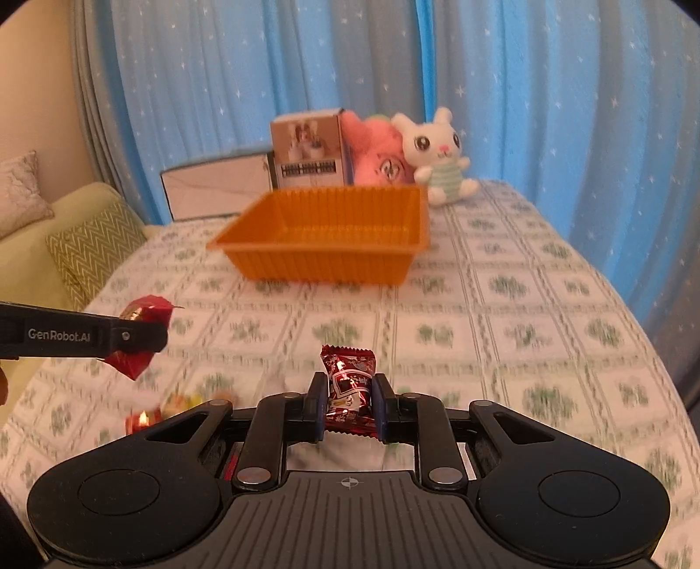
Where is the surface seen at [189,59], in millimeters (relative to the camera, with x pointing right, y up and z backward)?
(-547, 831, -790)

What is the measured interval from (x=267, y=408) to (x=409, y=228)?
1.482ft

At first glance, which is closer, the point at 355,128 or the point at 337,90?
the point at 355,128

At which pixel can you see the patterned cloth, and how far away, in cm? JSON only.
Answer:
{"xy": [503, 328], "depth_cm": 31.9}

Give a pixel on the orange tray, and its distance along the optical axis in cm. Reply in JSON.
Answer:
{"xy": [324, 258], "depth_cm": 37.3}

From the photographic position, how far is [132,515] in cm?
3.8

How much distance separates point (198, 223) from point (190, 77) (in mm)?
675

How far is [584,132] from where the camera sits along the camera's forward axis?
58.4 centimetres

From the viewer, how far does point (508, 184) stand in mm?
693

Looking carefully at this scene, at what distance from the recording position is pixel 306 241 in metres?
0.513

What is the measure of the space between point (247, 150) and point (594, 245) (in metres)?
0.915

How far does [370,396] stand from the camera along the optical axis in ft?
0.424

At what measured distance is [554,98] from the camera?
1.863 ft

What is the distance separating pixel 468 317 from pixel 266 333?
0.727 ft

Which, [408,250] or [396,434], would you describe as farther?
[408,250]

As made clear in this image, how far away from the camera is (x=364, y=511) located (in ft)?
0.157

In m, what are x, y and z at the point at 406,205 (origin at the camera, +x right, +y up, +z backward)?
(0.090, 0.154, -0.496)

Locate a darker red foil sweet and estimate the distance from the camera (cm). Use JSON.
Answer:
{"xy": [350, 385], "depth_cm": 13.5}

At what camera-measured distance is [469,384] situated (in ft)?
0.888

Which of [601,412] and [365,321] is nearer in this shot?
[601,412]
